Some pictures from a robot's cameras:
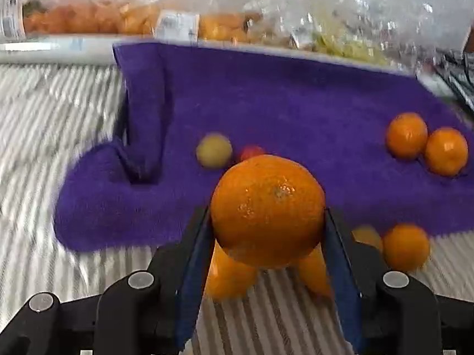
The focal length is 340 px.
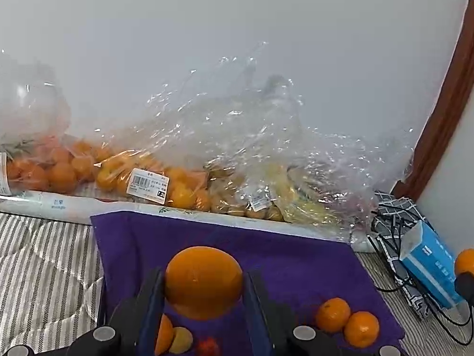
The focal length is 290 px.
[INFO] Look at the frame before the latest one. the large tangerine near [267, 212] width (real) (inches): 1.5
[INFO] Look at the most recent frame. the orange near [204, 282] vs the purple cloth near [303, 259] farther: purple cloth
